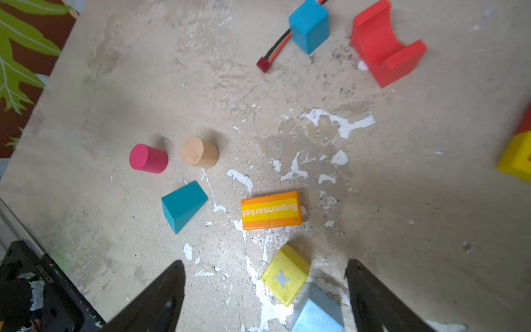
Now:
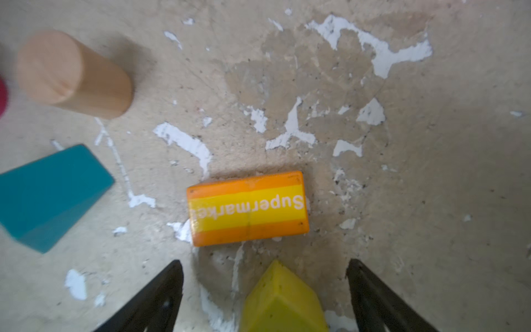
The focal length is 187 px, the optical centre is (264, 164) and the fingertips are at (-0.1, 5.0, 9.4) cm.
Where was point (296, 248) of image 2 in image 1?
[299, 237]
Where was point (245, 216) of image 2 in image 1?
[267, 214]
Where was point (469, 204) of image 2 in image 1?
[411, 213]
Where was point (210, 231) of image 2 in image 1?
[250, 222]
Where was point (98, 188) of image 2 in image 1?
[201, 201]
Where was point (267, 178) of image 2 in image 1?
[279, 195]
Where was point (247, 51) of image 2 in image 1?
[271, 131]
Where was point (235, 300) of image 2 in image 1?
[264, 267]
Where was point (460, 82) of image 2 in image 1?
[396, 136]
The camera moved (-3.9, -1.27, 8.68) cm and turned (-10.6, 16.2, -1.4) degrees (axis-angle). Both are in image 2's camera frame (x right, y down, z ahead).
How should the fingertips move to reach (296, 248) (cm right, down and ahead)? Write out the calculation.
Same point in image 1: (299, 237)
Lens distortion: small
Without the rotation = (299, 237) rotated by (10.6, -16.2, 1.4) degrees = (244, 199)
Parallax in x = 244 - 296 = -52 px
Pixels from centre = 244 - 264 = -20 px
Depth = (focal length · move right - pixels from centre · move ahead) / parallax = (187 · (-3.9) - (-20) · 8.68) / (-52) = (-729.3 - (-173.6)) / (-52) = -555.7 / (-52) = 10.7 cm
Right of the camera ≈ 1.8 cm
Down from the camera ≈ 4.5 cm
Offset = (right, down, depth) - fingertips = (1.8, 4.5, 10.7) - (-0.1, 5.0, 9.4) = (1.9, -0.5, 1.3) cm
Between the fingers? maybe
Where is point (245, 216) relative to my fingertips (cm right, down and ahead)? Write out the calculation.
Same point in image 1: (267, 214)
Lens distortion: small, but non-square pixels can throw off triangulation
Depth ≈ 9.2 cm
Right of the camera ≈ -1.0 cm
Down from the camera ≈ 2.4 cm
Offset = (right, down, depth) - fingertips = (-1.0, 2.4, 9.2) - (-0.1, 5.0, 9.4) = (-0.9, -2.6, -0.2) cm
Between the fingers? no
